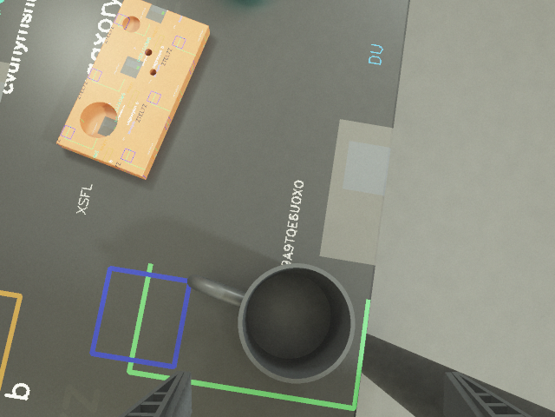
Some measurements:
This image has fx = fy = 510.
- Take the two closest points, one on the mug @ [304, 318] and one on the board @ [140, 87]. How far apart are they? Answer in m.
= 0.094
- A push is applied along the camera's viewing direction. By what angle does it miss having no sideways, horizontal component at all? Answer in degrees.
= 9
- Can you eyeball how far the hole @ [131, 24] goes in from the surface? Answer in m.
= 0.005
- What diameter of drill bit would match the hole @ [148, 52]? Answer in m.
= 0.006
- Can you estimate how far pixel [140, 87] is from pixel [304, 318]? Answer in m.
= 0.228
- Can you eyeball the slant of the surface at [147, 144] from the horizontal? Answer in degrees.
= 0
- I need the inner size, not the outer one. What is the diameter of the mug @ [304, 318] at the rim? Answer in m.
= 0.069
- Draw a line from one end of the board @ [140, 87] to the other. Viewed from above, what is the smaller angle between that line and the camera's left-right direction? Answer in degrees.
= 69
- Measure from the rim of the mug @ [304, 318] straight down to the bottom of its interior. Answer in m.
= 0.079
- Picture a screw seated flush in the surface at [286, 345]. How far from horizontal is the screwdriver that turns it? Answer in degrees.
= 90
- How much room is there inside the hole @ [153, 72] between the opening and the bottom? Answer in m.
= 0.007
